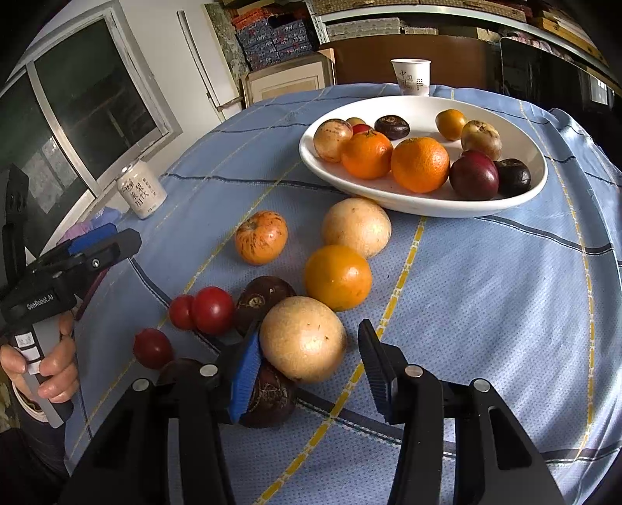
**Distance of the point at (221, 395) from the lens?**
That's 67 millimetres.

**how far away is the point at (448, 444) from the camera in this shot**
Roughly 79 millimetres.

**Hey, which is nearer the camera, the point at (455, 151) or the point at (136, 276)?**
It's the point at (455, 151).

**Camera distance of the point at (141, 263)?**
It's roughly 249 millimetres from the lens.

